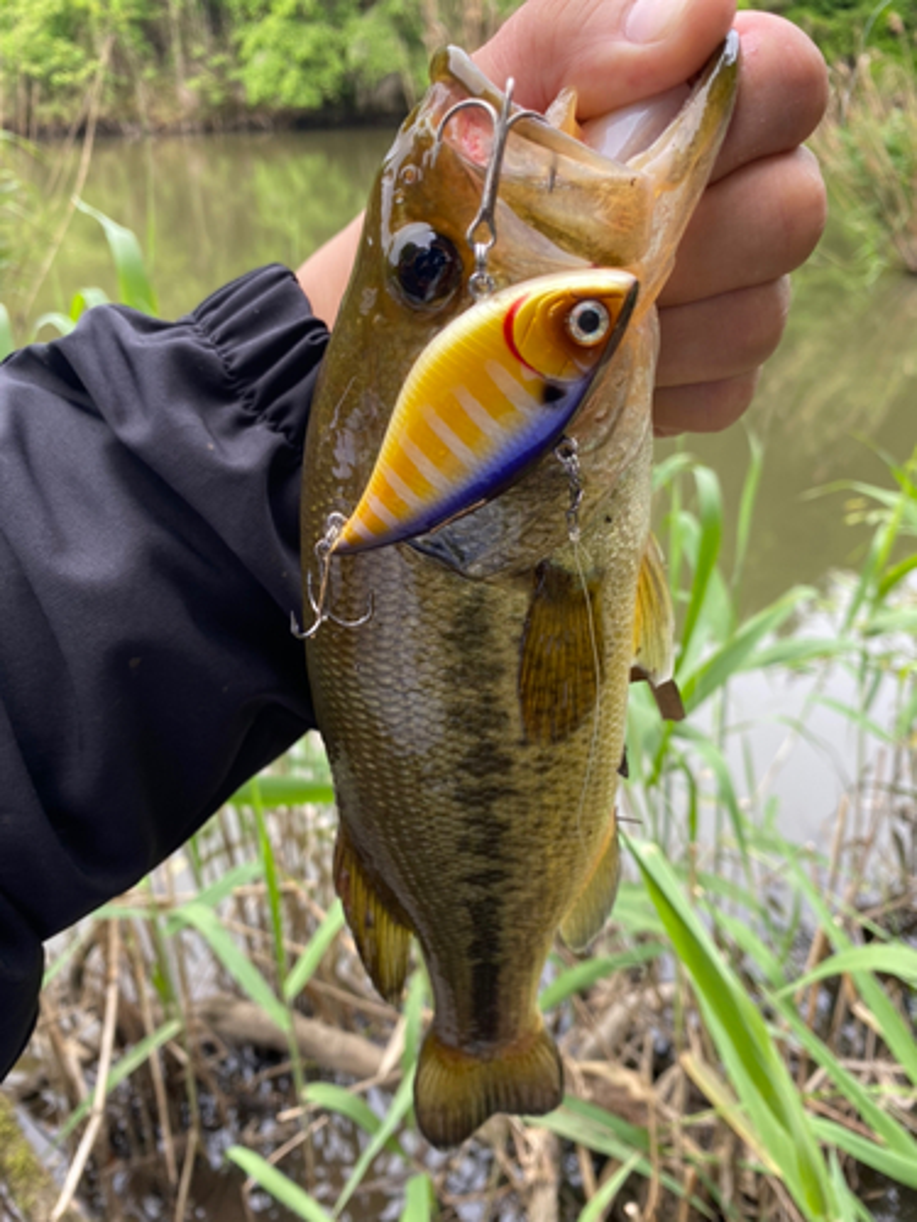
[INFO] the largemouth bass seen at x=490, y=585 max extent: 27 cm
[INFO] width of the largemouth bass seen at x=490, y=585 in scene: 10 cm
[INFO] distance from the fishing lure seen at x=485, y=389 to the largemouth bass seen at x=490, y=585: 9 cm
